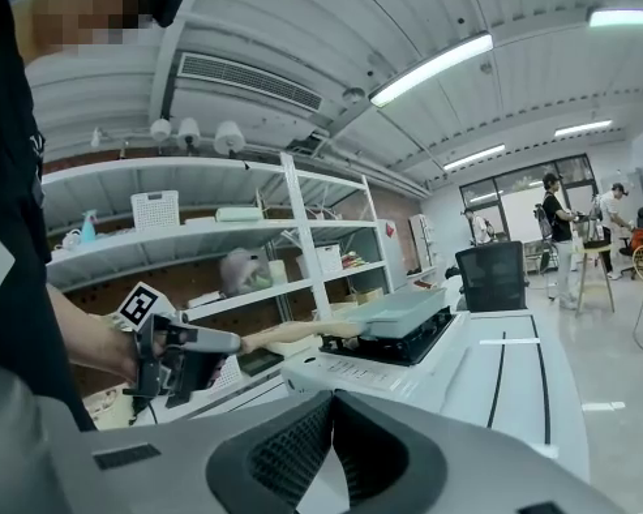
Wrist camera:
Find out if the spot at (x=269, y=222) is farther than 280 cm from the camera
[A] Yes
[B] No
B

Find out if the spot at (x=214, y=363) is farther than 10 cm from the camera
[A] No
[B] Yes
B

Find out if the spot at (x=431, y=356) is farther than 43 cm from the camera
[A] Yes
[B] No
B

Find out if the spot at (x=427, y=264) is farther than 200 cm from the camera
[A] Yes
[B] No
A

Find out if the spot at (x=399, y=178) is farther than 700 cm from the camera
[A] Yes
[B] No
B

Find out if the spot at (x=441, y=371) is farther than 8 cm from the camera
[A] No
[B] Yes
B

